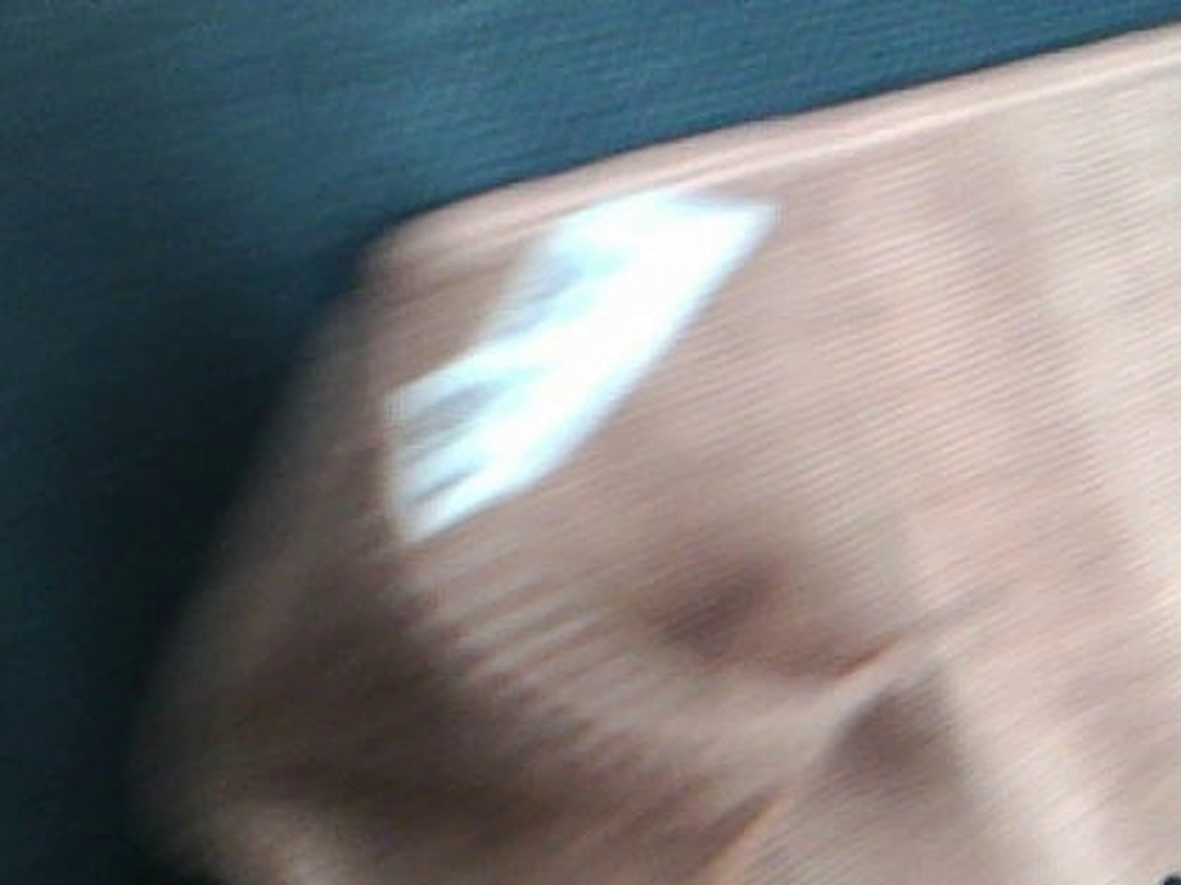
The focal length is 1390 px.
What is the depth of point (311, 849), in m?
0.126
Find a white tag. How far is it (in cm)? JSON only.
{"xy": [627, 269], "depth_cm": 13.9}
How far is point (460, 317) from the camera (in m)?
0.132
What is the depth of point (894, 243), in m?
0.153
